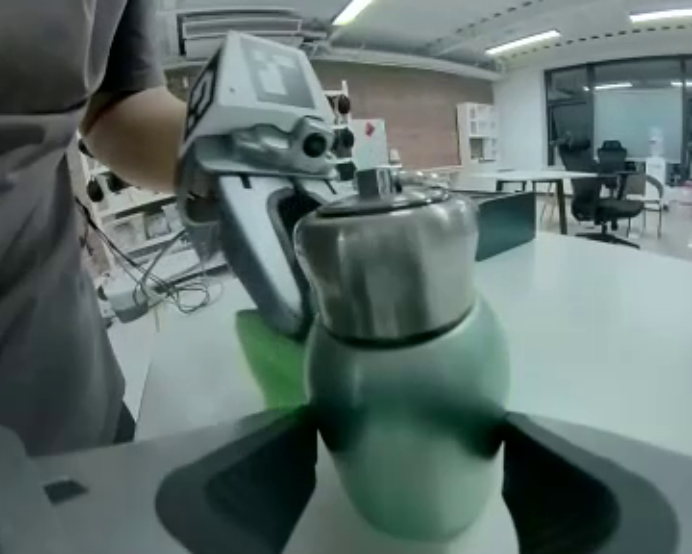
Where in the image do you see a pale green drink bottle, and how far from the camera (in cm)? (408, 393), 6.4 centimeters
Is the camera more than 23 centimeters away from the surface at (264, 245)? No.
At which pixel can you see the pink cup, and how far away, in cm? I can't tell, because I don't see any pink cup.
